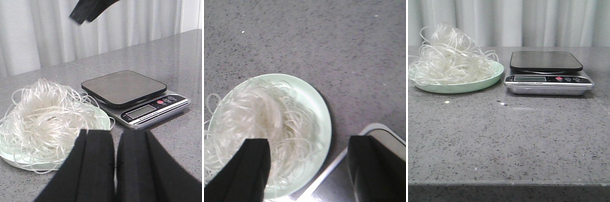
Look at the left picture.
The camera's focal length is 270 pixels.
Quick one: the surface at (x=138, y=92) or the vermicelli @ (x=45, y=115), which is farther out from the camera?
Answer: The surface at (x=138, y=92).
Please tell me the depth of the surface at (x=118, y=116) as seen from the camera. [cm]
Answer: 45.2 cm.
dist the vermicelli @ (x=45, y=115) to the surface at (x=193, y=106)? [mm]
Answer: 288 mm.
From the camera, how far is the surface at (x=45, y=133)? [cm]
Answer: 37.3 cm.
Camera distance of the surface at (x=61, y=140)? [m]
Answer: 0.365 m.
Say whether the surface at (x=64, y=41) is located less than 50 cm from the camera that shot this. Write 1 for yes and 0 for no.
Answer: 0
